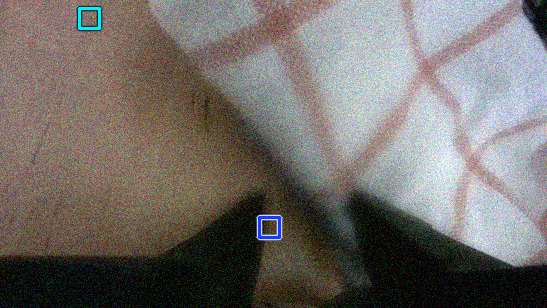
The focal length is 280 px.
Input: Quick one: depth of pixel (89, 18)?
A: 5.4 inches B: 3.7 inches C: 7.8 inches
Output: B: 3.7 inches
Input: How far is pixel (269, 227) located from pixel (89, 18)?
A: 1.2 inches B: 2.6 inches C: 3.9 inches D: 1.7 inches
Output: C: 3.9 inches
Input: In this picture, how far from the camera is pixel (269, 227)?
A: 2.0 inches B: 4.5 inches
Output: B: 4.5 inches
